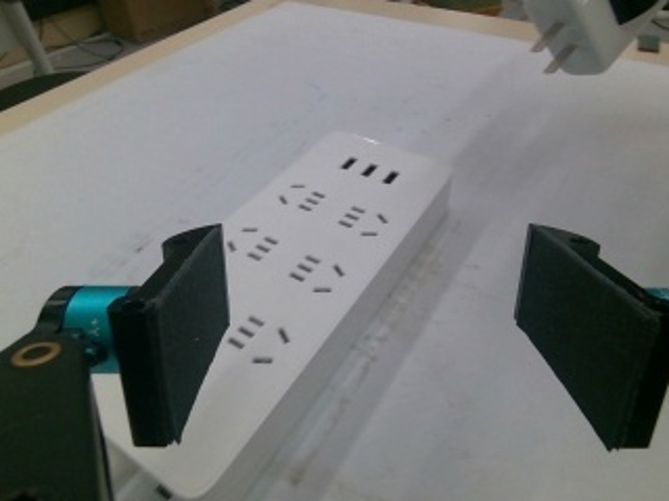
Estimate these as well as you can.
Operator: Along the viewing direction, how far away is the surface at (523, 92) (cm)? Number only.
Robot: 39.6
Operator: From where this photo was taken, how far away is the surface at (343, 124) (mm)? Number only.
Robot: 365
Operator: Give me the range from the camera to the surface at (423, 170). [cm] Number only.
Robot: 26.6
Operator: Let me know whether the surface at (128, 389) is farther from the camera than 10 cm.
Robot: No.
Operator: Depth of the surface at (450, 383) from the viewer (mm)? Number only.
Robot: 201
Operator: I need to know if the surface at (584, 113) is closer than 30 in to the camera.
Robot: Yes.
